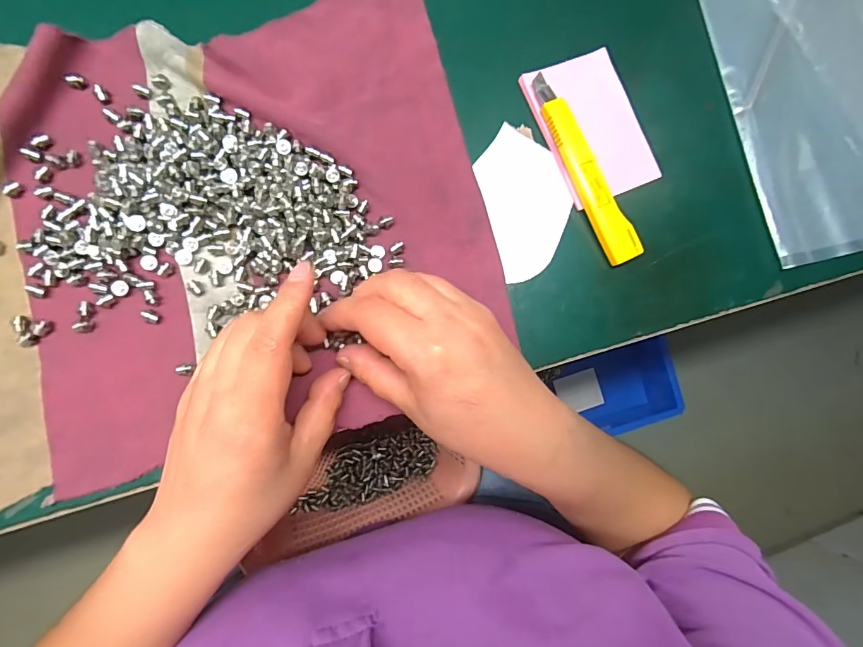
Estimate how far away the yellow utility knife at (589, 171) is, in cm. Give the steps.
Edges: (536, 75), (629, 261)
Real size across the view ≈ 13.3 cm
Size in the image = √((629 - 536)² + (261 - 75)²) = 208 px
Focal length ≈ 440 px
Distance from the camera = focal length · real size / size in the image = 440 · 13.3 / 208 = 28.1 cm
